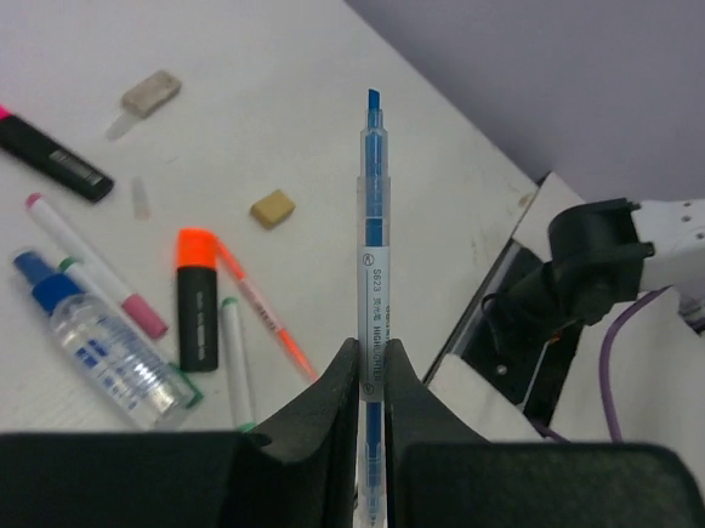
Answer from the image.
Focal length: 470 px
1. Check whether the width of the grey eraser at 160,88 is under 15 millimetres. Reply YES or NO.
NO
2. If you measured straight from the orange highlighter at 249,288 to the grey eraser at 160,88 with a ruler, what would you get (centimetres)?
~19.6 centimetres
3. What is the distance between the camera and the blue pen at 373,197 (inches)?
It's 5.6 inches away.
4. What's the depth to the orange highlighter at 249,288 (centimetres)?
35.2 centimetres from the camera.
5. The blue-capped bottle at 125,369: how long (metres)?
Maybe 0.132 metres.
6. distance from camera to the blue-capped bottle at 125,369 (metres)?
0.273 metres from the camera.
